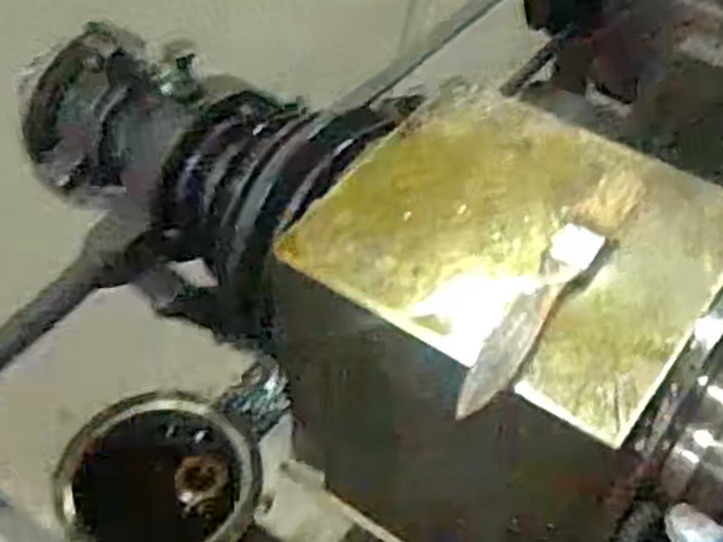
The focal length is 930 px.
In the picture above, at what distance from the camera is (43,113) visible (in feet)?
1.849

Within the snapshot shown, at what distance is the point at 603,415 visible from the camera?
14.08 inches

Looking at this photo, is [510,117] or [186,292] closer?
[510,117]

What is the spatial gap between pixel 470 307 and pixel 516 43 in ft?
2.059

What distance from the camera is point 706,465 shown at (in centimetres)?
40.8

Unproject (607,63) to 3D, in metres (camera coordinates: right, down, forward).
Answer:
(0.197, -0.166, 0.751)

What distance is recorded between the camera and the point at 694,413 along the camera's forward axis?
1.362ft

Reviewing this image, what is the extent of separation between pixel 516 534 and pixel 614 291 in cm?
22.5

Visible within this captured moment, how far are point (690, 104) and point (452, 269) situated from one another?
295 millimetres

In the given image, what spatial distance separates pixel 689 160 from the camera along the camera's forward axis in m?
0.627

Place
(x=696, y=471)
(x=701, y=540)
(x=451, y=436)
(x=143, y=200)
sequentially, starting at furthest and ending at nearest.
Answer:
(x=451, y=436) → (x=143, y=200) → (x=696, y=471) → (x=701, y=540)

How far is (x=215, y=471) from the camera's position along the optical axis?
0.631 meters

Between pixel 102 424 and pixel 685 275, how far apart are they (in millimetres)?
397

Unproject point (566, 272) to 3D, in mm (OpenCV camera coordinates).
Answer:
(86, 1, 391)

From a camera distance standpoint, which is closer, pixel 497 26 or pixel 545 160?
pixel 545 160

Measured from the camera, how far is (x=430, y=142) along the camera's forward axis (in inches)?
18.09

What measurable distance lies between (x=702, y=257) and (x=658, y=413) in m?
0.079

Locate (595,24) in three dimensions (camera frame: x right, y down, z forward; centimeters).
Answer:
(18.5, -19.6, 74.5)

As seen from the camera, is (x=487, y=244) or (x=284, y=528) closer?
(x=487, y=244)

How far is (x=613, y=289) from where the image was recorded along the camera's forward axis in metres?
0.396

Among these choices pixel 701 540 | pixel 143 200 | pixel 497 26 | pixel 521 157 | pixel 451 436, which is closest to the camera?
pixel 701 540

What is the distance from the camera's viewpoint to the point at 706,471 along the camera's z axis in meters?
0.407
